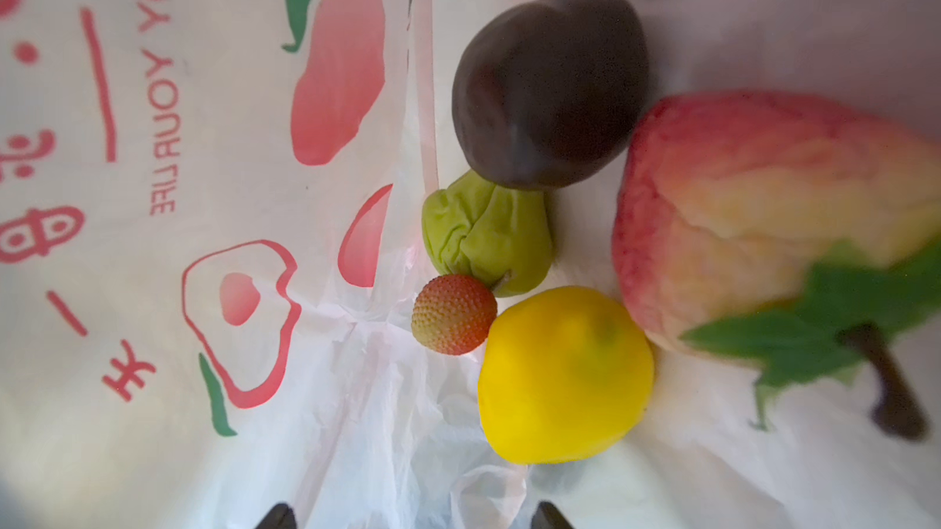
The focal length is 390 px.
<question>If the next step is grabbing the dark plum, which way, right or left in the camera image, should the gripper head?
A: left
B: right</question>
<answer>B</answer>
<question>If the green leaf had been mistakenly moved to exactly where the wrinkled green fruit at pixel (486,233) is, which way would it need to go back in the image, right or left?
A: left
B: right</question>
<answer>B</answer>
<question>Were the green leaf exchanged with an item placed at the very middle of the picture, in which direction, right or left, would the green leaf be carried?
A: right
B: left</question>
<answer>B</answer>
